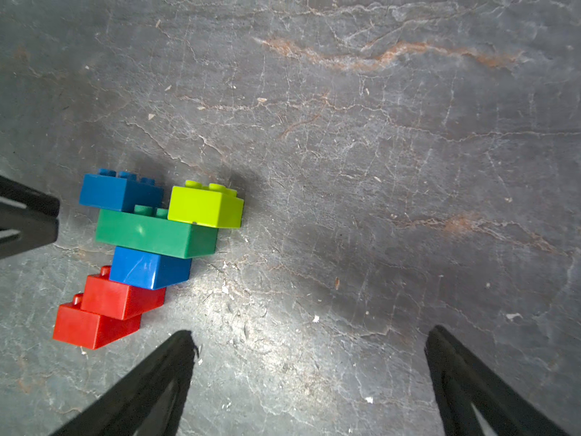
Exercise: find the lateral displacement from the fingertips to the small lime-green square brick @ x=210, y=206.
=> 5.8 centimeters left.
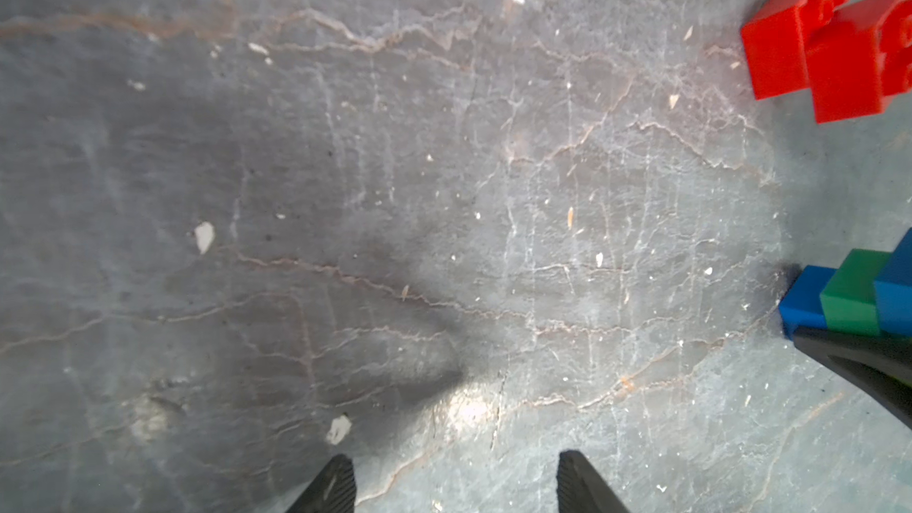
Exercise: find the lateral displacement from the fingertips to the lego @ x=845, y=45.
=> 14.7 centimeters right.
